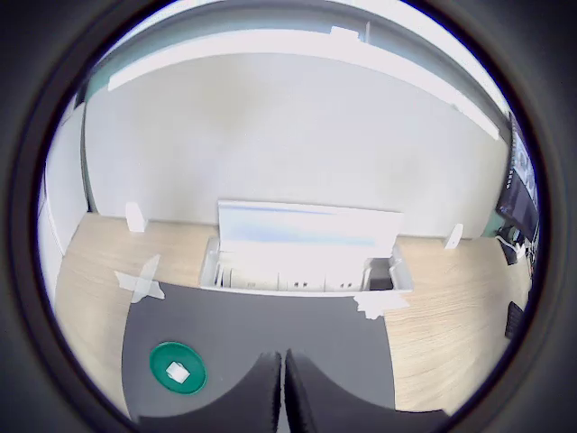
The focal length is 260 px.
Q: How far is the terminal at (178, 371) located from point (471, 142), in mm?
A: Straight line: 578 millimeters.
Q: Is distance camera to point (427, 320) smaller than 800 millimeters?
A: yep
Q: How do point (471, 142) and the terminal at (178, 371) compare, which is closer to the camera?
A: It looks like the terminal at (178, 371) is nearer.
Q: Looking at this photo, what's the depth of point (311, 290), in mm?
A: Depth: 384 millimeters.
